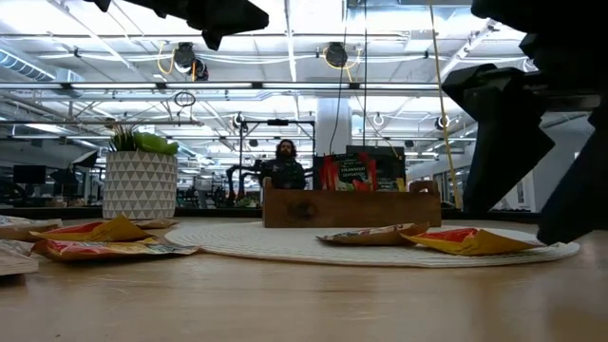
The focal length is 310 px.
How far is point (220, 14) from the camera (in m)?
0.367
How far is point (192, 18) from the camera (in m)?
0.392
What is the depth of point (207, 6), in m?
0.351
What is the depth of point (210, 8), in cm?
35.9
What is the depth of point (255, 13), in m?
0.382
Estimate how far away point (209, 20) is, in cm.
37.4
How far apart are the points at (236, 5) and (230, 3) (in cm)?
0.7
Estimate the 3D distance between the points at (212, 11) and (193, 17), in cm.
4.6
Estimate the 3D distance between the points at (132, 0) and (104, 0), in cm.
3.6
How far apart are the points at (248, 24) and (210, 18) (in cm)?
5.0
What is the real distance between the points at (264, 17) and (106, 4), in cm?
20.0
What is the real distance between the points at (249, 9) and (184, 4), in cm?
7.5
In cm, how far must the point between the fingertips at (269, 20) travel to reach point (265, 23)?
0.7
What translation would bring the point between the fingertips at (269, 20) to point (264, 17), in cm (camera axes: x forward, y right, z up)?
-1.0, -0.5, -0.1
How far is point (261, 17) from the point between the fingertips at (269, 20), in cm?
1.4
